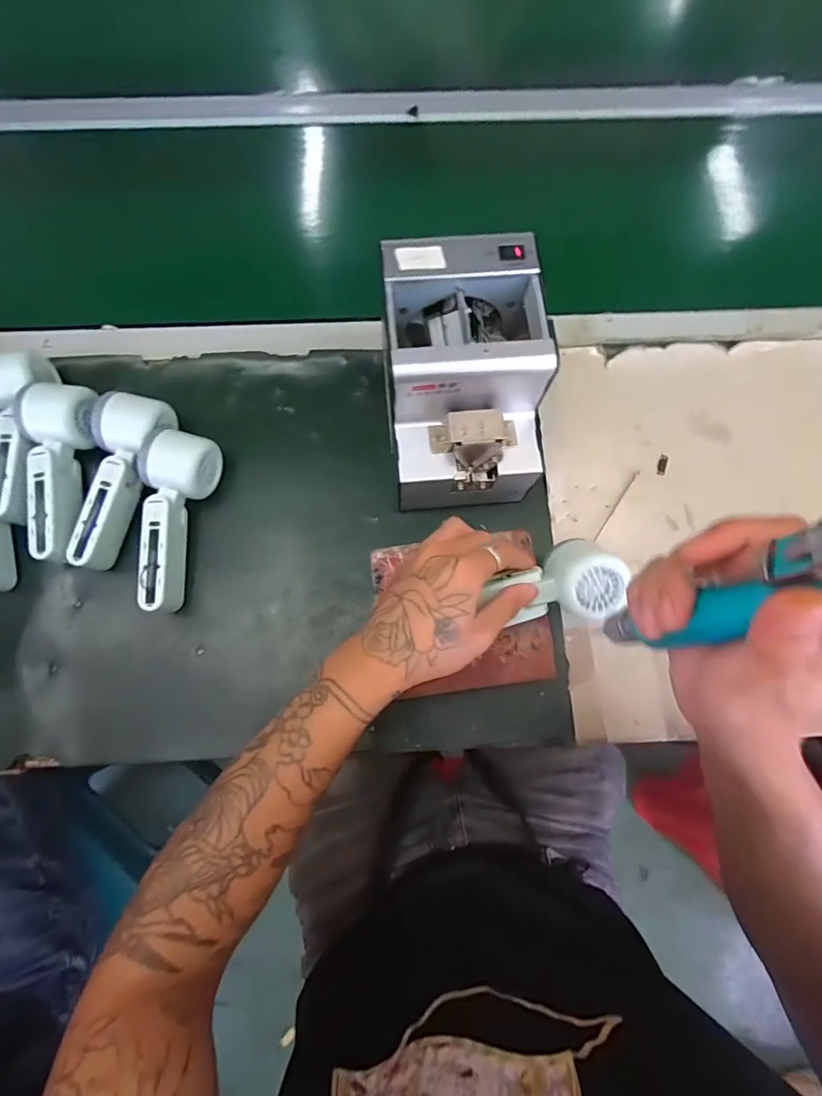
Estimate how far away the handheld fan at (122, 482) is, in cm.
43.3
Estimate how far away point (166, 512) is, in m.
0.40
